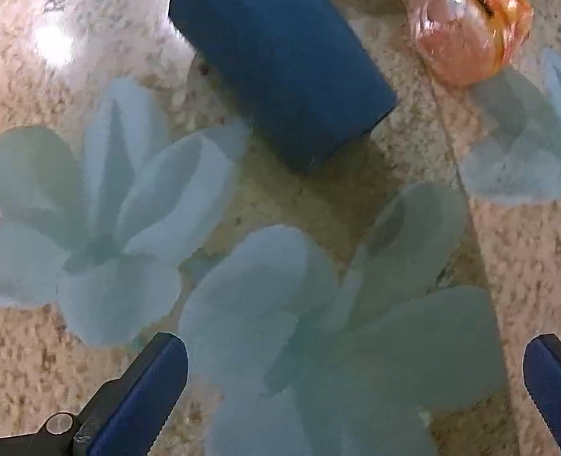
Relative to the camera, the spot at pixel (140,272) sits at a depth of 205 millimeters.
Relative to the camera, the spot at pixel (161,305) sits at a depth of 203 millimeters.
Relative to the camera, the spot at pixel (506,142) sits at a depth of 233 millimeters.
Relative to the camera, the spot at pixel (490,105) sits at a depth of 238 millimeters.
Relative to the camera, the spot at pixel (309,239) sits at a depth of 214 millimeters.
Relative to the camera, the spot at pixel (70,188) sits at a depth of 212 millimeters.
